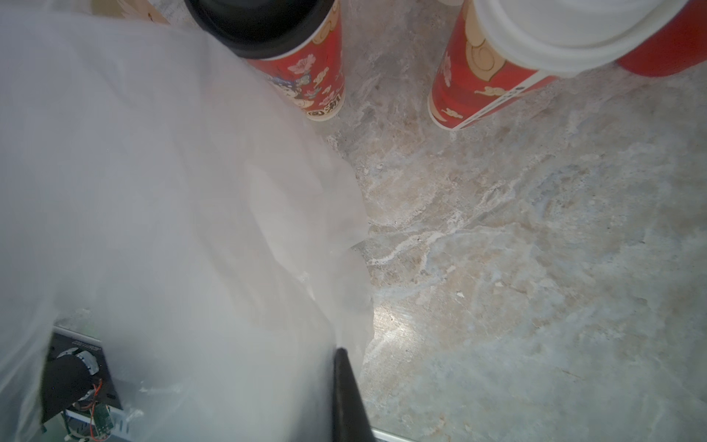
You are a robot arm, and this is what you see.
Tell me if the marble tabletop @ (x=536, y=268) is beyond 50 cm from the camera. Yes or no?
no
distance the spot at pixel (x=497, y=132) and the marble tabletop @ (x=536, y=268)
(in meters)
~0.148 m
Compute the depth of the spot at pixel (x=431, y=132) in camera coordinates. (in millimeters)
~283 mm
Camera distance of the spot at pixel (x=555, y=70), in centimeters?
~12.3 cm
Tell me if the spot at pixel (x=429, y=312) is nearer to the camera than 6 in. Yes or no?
no
